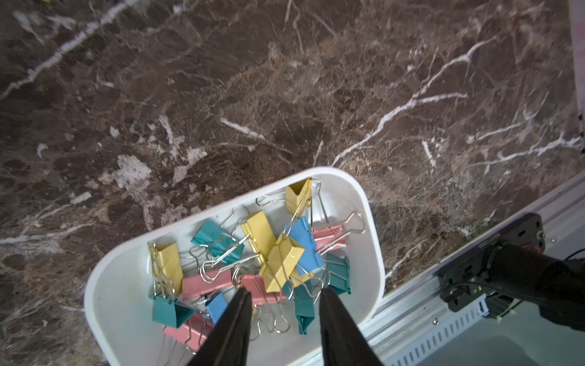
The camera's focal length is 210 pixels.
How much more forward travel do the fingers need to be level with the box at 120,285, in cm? The box at 120,285: 6.1 centimetres.
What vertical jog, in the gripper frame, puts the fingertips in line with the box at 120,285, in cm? The gripper should go 6.9 centimetres down.
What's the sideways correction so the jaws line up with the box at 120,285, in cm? 14.5 centimetres left, approximately.
